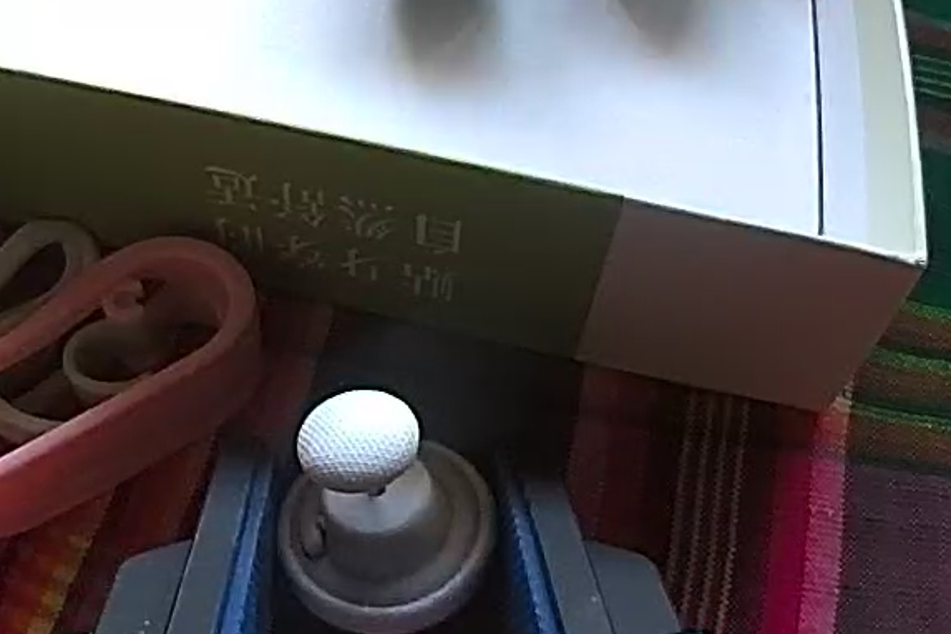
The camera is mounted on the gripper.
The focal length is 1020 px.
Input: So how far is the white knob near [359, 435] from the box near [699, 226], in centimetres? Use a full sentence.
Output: The actual distance between the white knob near [359, 435] and the box near [699, 226] is close to 4.4 centimetres.
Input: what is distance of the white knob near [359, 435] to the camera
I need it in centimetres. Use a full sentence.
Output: The camera sees the white knob near [359, 435] at a depth of 10.0 centimetres.
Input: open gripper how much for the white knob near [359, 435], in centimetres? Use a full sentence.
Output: The physical width of the white knob near [359, 435] comes out to 1.2 centimetres.
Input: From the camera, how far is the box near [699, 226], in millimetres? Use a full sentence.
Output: The box near [699, 226] lies at roughly 110 millimetres from the camera.
